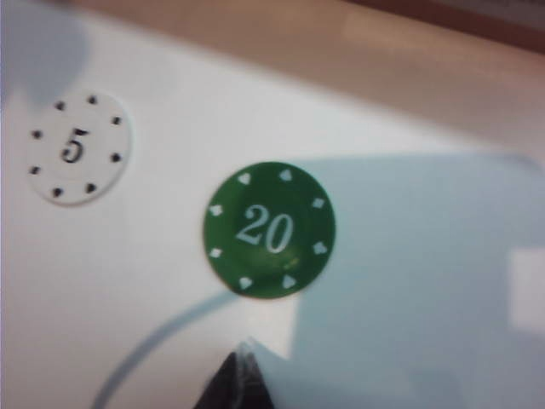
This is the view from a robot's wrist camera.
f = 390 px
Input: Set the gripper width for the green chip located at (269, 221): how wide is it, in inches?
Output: Probably around 1.5 in.
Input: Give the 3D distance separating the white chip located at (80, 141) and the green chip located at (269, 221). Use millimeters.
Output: Somewhere around 70 mm.
